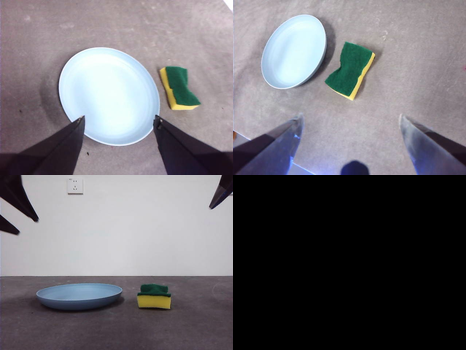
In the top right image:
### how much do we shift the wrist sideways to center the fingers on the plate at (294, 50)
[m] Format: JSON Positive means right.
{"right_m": -0.153}

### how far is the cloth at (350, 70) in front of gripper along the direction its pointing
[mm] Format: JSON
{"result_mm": 190}

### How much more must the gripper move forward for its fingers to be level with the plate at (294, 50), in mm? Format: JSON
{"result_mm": 326}

